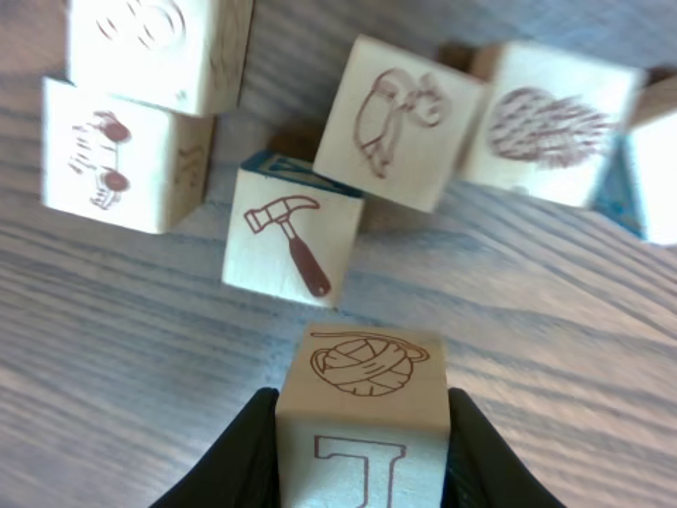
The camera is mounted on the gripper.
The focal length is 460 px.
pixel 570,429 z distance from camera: 162 mm
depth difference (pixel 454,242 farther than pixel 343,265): 26 mm
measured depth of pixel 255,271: 116 mm
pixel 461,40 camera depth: 120 mm
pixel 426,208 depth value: 107 mm
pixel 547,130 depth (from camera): 98 mm
